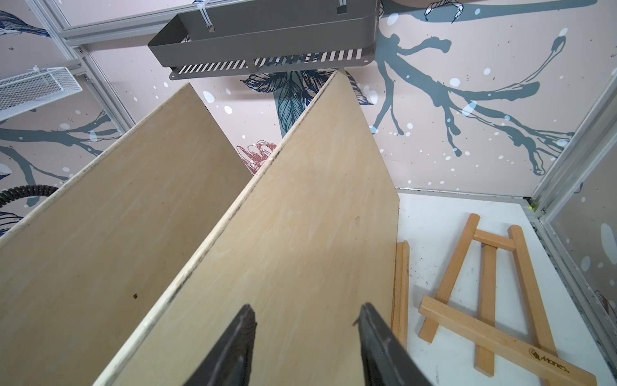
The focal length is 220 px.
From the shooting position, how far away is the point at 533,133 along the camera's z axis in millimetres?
451

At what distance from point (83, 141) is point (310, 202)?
81.3 centimetres

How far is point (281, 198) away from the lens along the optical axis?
0.184 meters

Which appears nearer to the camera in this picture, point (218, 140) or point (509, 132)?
point (218, 140)

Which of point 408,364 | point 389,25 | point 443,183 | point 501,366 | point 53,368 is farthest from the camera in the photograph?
point 443,183

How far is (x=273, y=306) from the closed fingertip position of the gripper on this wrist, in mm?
72

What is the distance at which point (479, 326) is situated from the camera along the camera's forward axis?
311 mm

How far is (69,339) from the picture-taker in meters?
0.188

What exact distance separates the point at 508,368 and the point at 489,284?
11.4cm

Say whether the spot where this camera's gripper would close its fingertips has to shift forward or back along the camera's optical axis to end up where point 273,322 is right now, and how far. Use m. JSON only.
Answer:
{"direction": "forward", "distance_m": 0.058}

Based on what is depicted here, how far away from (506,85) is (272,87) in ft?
1.631

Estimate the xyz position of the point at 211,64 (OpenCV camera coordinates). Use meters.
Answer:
(-0.172, -0.213, 0.392)

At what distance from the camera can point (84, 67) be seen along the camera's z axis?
2.006 feet

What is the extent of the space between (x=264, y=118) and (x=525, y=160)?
0.640 m

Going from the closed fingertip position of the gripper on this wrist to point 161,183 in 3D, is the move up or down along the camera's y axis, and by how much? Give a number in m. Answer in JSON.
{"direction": "up", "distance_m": 0.059}

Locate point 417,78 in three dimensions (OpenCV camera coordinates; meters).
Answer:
(0.232, -0.221, 0.455)

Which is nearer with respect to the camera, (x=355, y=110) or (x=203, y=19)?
(x=355, y=110)

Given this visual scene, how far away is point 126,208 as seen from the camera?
9.19 inches

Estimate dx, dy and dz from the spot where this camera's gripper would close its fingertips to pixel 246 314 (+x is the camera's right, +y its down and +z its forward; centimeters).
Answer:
(-2.4, -0.5, -1.0)

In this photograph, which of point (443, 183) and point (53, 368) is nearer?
point (53, 368)

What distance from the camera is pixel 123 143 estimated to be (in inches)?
9.39

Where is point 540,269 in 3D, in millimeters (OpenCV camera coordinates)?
(434, 136, 400)

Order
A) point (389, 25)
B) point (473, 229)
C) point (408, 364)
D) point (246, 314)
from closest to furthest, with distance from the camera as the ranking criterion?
1. point (408, 364)
2. point (246, 314)
3. point (389, 25)
4. point (473, 229)

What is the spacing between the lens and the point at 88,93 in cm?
64.9

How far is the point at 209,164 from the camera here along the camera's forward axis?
337mm

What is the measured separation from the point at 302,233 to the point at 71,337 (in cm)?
22.0

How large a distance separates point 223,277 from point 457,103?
1.785 ft
